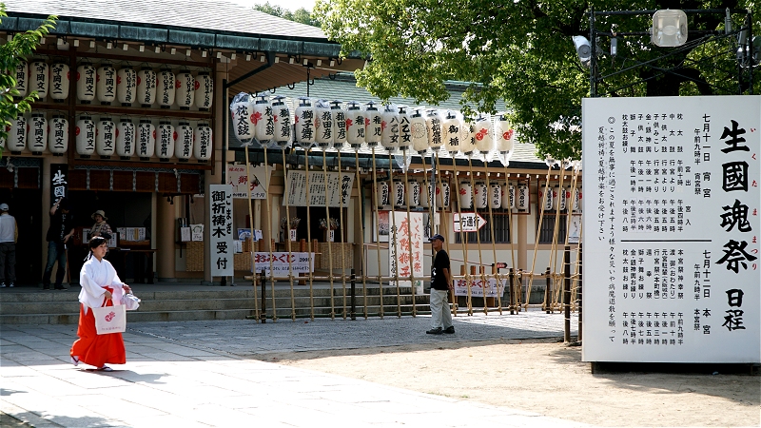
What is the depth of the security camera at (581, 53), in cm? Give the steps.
Endpoints: (578, 35), (587, 66)
Real size: about 40.4 cm
Size in the image = sqrt((587 - 578)^2 + (66 - 35)^2) = 32 px
Focal length: about 880 px
Depth = focal length * real size / size in the image = 880 * 40.4 / 32 = 1111.0 cm
